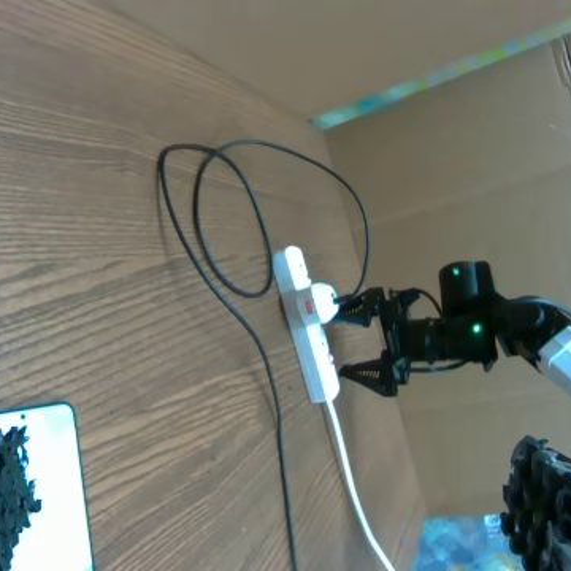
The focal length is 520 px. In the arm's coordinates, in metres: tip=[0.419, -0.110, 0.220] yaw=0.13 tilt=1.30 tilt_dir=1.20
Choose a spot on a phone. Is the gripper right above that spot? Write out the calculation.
Phone: pixel (56, 544)
Spot straight below the gripper: left of the image
Error right in the image ≈ 0.139 m
Error up in the image ≈ 0.006 m
Image right, in the arm's axes = (cos(yaw), sin(yaw)) = (cos(0.13), sin(0.13)) = (0.992, 0.130)
Image up, in the arm's axes = (-sin(yaw), cos(yaw)) = (-0.130, 0.992)
Move = error right × image right + error up × image up = 0.139 × (0.992, 0.130) + 0.006 × (-0.130, 0.992) = (0.137, 0.024) m
Goal = tip + move = (0.419, -0.110) + (0.137, 0.024) = (0.556, -0.086) m
Distance to move = √(0.137² + 0.024²) = 0.139 m
Lined up (within 0.02 m)? 0.139 ≥ 0.02, so no
